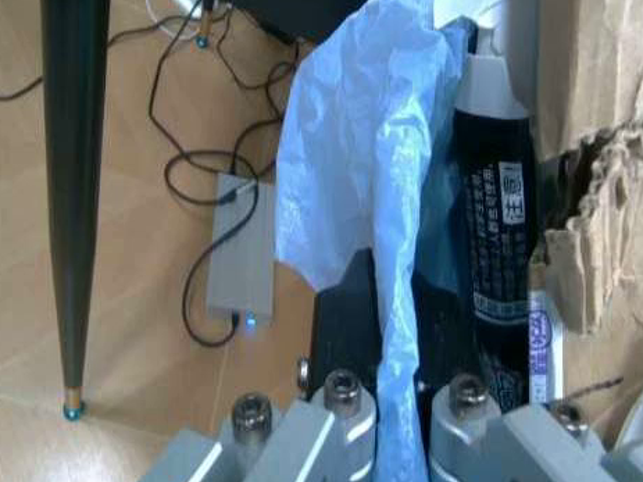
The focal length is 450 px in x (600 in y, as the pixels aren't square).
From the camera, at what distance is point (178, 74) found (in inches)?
45.13

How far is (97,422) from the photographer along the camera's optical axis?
786mm

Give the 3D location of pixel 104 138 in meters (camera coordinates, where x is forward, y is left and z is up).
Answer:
(1.018, 0.475, 0.167)

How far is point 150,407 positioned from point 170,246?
25.9 centimetres

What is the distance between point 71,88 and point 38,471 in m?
0.58

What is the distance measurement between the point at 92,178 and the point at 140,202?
1.795 feet

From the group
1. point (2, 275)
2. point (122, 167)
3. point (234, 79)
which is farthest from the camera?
point (234, 79)

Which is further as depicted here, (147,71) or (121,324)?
(147,71)

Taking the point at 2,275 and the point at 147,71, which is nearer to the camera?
the point at 2,275

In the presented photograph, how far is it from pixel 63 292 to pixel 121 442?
323mm

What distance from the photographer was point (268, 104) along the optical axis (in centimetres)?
119.8

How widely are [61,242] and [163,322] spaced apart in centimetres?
41.4

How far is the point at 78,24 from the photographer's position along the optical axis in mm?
340

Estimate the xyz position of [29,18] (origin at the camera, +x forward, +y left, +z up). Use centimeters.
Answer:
(107.9, 66.8, 38.1)

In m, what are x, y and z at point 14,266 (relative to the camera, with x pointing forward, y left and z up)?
(0.852, 0.569, -0.036)

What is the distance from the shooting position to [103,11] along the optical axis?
1.122 feet

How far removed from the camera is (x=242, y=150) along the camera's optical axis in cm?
111.3

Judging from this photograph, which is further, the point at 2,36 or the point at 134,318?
the point at 2,36

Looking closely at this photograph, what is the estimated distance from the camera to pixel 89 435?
773mm

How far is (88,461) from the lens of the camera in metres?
0.76

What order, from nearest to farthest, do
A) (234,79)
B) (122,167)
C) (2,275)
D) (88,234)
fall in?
1. (88,234)
2. (2,275)
3. (122,167)
4. (234,79)

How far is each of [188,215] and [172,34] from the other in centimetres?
41.6

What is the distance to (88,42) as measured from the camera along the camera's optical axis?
1.165 feet
